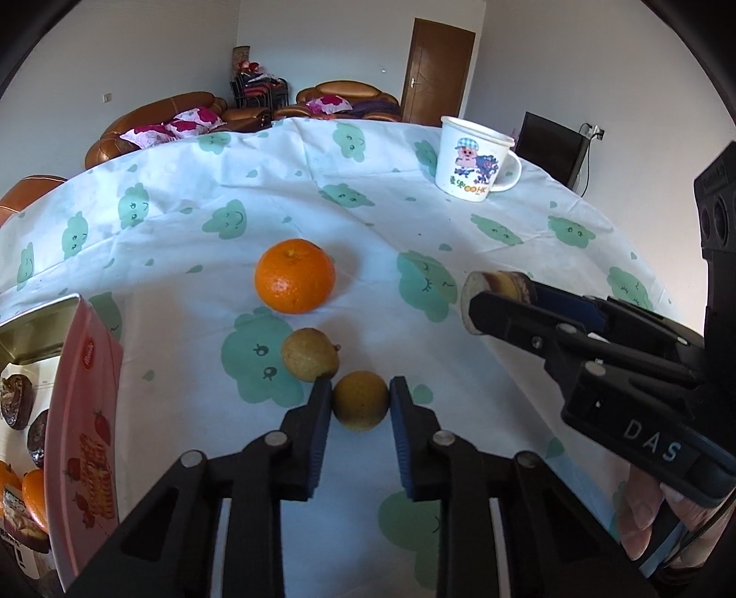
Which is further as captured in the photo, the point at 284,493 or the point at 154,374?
the point at 154,374

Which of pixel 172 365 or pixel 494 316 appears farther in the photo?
pixel 172 365

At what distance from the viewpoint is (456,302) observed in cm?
17.9

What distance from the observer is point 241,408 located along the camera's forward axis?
0.403ft

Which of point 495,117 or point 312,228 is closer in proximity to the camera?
point 312,228

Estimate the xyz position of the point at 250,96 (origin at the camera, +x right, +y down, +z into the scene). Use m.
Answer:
(-1.489, -2.969, 2.745)

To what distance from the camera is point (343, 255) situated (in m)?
0.207

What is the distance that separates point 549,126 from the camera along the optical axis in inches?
44.87

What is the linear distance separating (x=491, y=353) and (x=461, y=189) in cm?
24.7

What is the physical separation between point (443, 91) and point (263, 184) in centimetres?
431.6

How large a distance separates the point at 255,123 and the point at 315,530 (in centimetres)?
345.9

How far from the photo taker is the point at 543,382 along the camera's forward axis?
14.8cm

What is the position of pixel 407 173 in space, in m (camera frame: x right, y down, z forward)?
(0.066, -0.196, 0.351)

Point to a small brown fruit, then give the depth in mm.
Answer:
(360, 400), 110 mm

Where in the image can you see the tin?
(88, 414)

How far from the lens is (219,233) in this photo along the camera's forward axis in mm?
219

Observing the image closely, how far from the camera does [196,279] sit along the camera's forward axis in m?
0.177

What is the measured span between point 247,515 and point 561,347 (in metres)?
0.103

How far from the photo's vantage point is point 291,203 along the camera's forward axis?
242 millimetres
